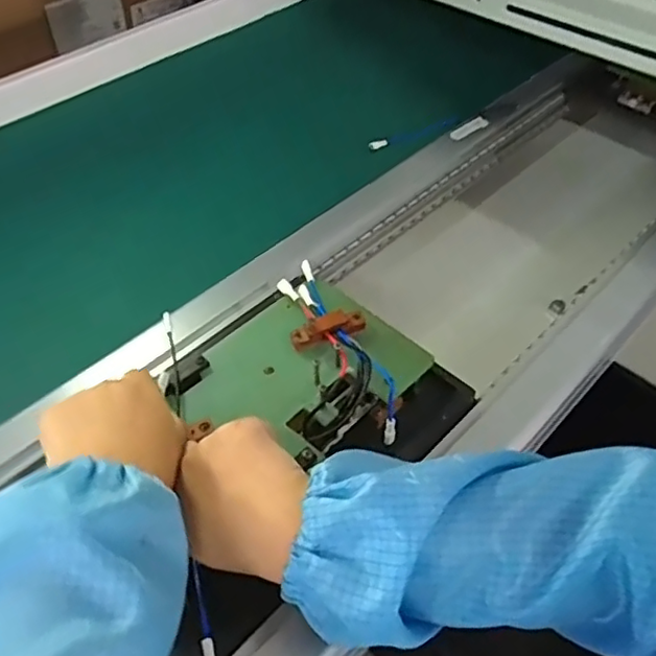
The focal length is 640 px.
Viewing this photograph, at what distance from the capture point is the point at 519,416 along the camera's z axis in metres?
0.962

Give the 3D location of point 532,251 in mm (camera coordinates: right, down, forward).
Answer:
(240, -90, 755)

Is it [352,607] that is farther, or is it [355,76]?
[355,76]

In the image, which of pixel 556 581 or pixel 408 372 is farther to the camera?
pixel 408 372

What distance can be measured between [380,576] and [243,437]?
0.362 feet

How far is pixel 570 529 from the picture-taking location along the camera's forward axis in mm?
329

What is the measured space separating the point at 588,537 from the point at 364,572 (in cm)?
11.2

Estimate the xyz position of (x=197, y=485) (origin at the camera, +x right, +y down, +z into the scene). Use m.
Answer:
(-0.074, 0.089, 0.365)

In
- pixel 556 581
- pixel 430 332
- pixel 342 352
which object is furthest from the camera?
pixel 430 332

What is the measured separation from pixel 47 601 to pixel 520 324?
604 millimetres

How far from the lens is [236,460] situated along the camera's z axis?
0.355m

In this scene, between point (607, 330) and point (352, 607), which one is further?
point (607, 330)

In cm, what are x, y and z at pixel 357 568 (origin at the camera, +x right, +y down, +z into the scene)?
(1.4, 11.5, 30.6)

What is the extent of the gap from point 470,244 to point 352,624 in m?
0.556

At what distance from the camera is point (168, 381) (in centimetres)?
46.7

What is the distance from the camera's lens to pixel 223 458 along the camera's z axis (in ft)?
1.177

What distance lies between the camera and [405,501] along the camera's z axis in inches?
12.02

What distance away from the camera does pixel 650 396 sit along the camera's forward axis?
1.110m

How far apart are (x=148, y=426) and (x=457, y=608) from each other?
0.643ft

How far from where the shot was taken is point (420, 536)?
0.973 feet

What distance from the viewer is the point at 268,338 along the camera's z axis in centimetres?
54.0

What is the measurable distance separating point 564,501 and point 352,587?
0.121 meters

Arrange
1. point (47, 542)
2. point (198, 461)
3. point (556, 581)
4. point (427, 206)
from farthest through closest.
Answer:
point (427, 206)
point (198, 461)
point (556, 581)
point (47, 542)
